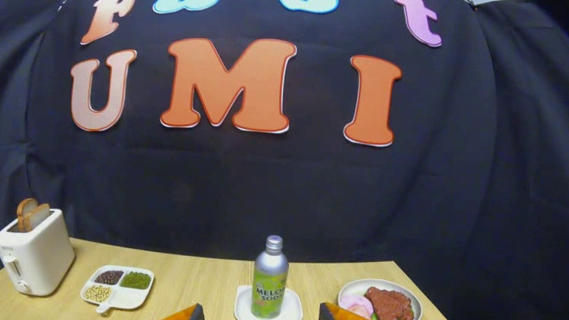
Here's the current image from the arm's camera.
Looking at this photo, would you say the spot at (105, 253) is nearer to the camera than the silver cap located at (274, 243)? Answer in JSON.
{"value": false}

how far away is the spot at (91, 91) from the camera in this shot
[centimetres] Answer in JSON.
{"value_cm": 63.5}

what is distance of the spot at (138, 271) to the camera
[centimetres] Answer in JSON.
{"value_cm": 47.4}

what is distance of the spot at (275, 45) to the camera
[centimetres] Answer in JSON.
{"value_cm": 62.9}

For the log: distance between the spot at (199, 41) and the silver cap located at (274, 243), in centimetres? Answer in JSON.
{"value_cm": 63.7}

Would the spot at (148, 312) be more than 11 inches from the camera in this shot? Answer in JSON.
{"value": true}

